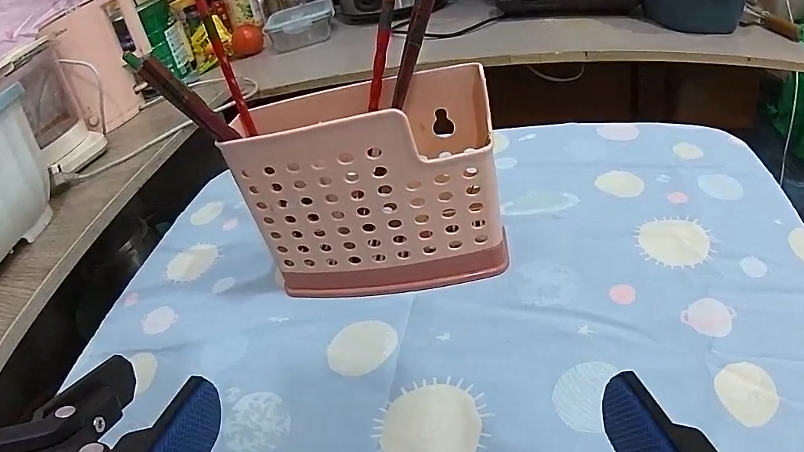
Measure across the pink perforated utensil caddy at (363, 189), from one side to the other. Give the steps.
Physical size: about 16.0 cm
Edges: (347, 85), (380, 293)
Size in pixels = sqrt((380 - 347)^2 + (293 - 85)^2) = 211 px
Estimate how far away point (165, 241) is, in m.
0.506
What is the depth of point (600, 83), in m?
0.760
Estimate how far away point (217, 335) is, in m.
0.368
